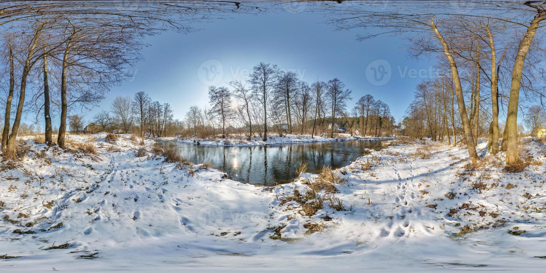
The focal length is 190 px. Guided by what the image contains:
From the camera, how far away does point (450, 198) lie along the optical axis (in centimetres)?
475

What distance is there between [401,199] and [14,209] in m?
8.34

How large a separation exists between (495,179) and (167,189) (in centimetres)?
903

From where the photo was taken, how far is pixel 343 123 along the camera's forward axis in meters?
68.2

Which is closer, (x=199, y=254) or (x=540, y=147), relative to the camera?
(x=199, y=254)

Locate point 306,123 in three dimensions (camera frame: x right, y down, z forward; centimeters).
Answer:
(643, -250, 3744)

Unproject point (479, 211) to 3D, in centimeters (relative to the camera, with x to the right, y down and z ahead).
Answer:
(424, 154, 398)

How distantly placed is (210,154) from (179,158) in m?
6.15

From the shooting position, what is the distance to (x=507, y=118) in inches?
237

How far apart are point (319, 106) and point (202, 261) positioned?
34159mm

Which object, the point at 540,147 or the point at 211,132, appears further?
the point at 211,132

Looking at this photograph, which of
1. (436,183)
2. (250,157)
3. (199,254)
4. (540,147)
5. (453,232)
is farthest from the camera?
(250,157)

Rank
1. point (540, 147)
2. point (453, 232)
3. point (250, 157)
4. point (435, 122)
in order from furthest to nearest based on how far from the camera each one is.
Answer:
point (435, 122) > point (250, 157) > point (540, 147) > point (453, 232)

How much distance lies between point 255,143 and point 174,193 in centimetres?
1832

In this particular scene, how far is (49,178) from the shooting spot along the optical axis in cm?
520

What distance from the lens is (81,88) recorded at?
9.05 meters

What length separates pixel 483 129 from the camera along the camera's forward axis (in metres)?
19.8

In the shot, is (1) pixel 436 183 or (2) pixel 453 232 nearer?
(2) pixel 453 232

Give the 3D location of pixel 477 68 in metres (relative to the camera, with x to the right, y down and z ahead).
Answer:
(10.88, -3.63, 10.34)

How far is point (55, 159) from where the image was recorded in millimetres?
6551

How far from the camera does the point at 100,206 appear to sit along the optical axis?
4.18m

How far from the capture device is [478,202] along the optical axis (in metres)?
4.39

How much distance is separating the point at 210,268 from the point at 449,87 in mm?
18750
